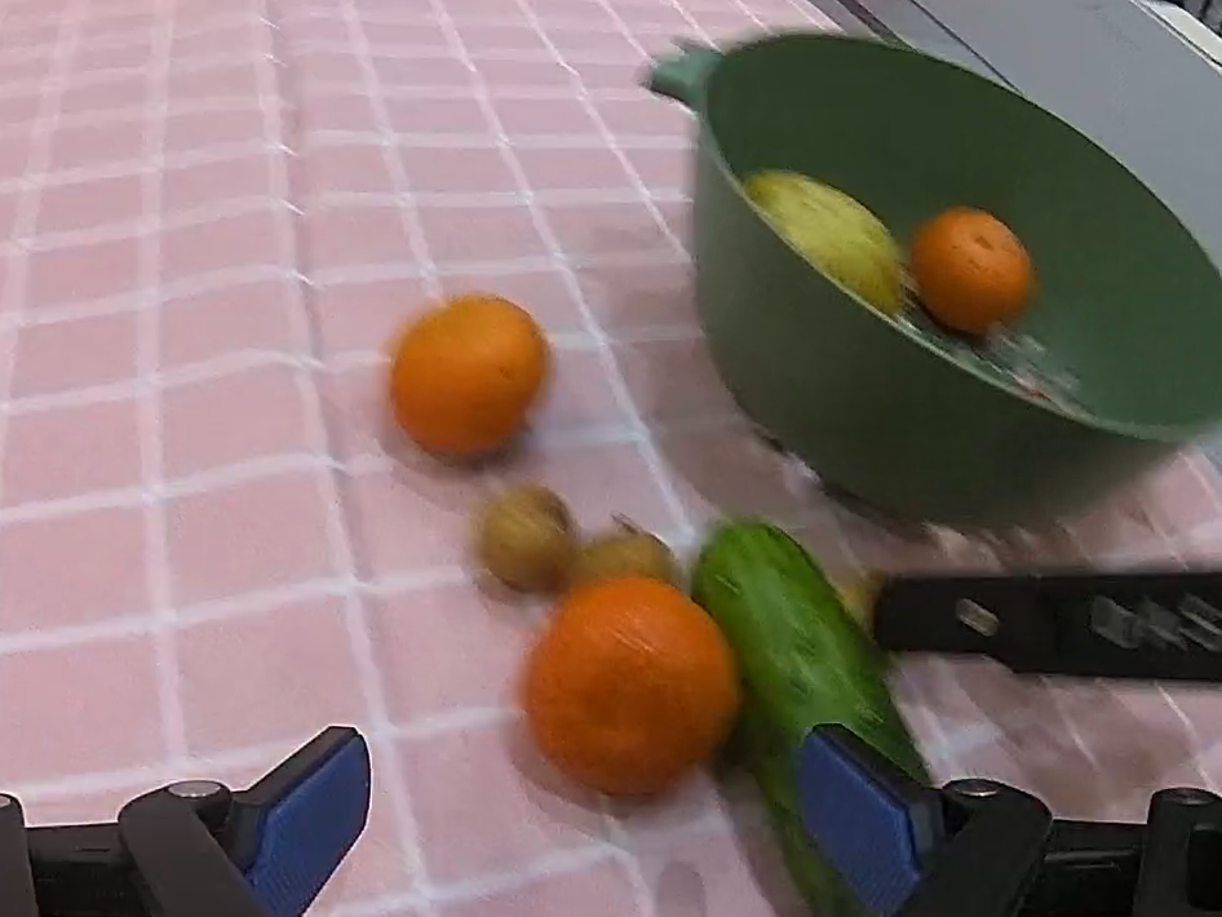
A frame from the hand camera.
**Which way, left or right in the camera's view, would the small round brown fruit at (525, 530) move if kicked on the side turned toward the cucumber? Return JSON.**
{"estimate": "left"}

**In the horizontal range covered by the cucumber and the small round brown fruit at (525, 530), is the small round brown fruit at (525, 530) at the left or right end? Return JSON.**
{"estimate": "left"}

